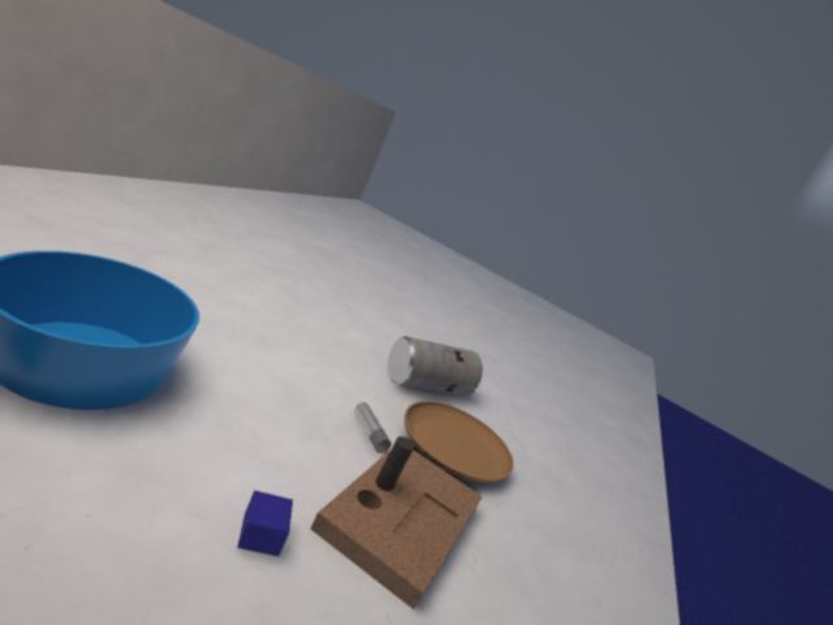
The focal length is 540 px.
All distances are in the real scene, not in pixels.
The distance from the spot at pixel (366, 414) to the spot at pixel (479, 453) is 15.3 cm.
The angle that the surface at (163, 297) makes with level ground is 80°.
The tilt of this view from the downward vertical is 72°.
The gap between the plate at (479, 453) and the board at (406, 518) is 1.1 cm.
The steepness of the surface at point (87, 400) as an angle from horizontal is 77°.
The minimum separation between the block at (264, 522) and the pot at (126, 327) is 14.2 cm.
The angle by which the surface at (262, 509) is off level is 0°.
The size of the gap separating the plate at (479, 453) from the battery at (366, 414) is 3.0 cm.
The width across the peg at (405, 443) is 1.8 cm.
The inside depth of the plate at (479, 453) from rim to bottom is 1.4 cm.
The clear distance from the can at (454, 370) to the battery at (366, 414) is 9.3 cm.
